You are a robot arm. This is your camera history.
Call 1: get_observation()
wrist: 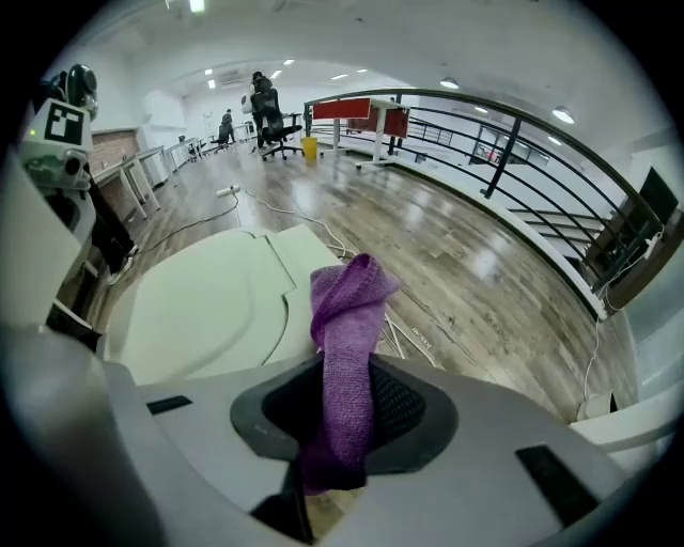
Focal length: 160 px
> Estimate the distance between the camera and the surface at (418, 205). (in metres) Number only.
1.108
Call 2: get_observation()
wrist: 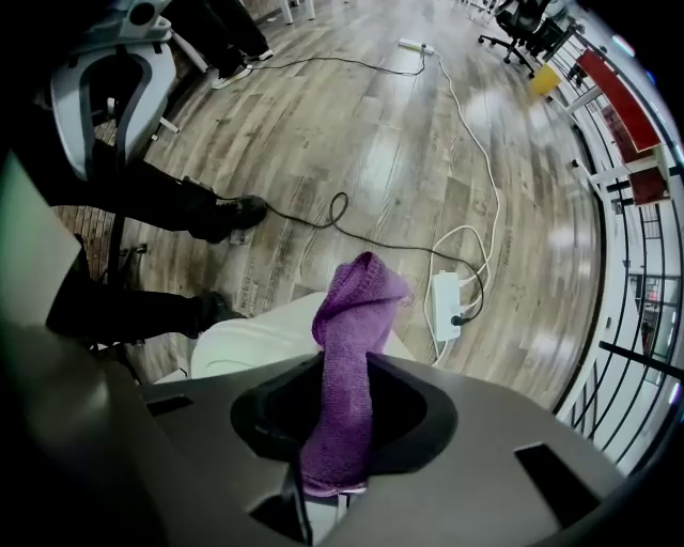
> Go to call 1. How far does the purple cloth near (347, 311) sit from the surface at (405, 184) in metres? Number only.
1.704
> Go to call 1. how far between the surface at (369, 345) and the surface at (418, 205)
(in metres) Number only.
1.294
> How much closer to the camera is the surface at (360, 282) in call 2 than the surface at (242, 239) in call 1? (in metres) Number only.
0.074
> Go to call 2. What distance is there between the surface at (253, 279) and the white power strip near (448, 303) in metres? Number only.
0.643
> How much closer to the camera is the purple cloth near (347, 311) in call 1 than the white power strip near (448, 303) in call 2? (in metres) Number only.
0.364
